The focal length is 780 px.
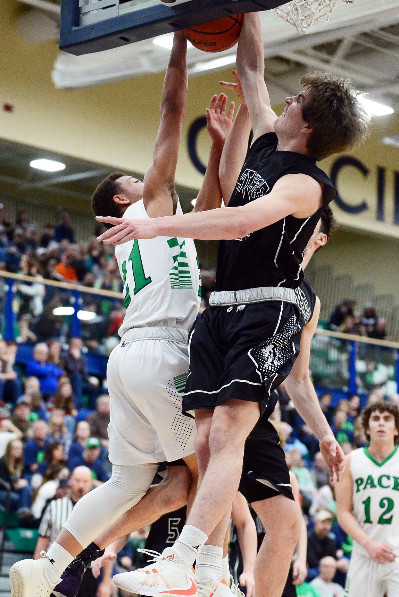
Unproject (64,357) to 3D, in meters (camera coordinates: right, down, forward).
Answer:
(-2.03, 0.89, 11.78)

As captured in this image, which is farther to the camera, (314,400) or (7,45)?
(7,45)

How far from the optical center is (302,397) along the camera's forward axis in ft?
14.6

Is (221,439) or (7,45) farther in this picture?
(7,45)

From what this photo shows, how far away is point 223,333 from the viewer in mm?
3726

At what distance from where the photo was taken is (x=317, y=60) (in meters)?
15.1

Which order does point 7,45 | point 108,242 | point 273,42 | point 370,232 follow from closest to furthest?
1. point 108,242
2. point 273,42
3. point 7,45
4. point 370,232

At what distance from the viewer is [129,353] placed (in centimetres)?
423

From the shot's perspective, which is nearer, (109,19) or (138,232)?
(138,232)

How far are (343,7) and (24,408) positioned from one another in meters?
6.07

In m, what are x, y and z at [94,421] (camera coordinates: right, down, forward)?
(-1.44, 1.69, 10.76)

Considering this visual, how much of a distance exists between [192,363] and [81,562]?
1384 millimetres

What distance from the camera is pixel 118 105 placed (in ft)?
50.6

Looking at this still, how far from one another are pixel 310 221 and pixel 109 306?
29.8ft

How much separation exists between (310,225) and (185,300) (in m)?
0.90

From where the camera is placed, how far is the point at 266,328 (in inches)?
143

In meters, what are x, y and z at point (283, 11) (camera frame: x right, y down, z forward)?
(0.53, -1.82, 4.96)

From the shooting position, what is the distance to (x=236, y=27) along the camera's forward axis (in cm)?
414

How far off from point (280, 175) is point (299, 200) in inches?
7.6

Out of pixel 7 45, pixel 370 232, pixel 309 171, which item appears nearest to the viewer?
pixel 309 171

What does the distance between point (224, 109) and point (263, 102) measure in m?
0.49

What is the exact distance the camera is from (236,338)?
365 cm

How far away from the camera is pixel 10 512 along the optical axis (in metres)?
9.04
